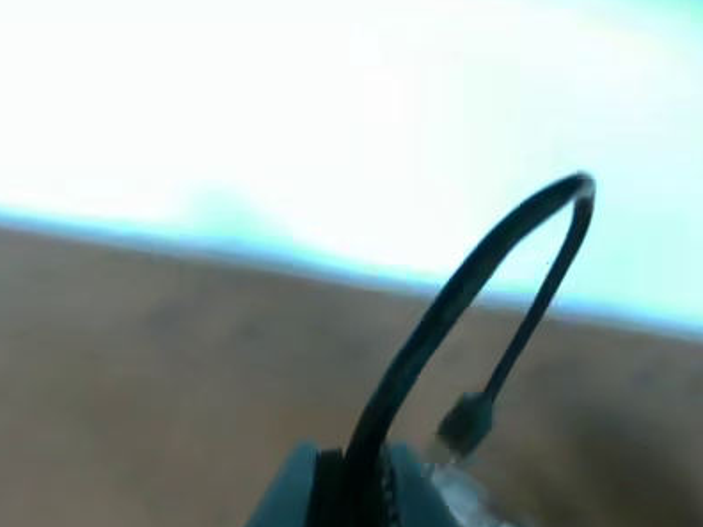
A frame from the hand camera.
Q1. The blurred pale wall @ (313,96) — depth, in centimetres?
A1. Measured from the camera, the blurred pale wall @ (313,96) is 49.3 cm away.

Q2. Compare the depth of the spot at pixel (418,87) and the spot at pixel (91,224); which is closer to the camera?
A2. Of the spot at pixel (418,87) and the spot at pixel (91,224), nearest the camera position is the spot at pixel (418,87).

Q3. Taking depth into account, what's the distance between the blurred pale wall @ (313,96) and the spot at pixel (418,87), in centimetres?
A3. The distance of the blurred pale wall @ (313,96) from the spot at pixel (418,87) is about 8.9 cm.

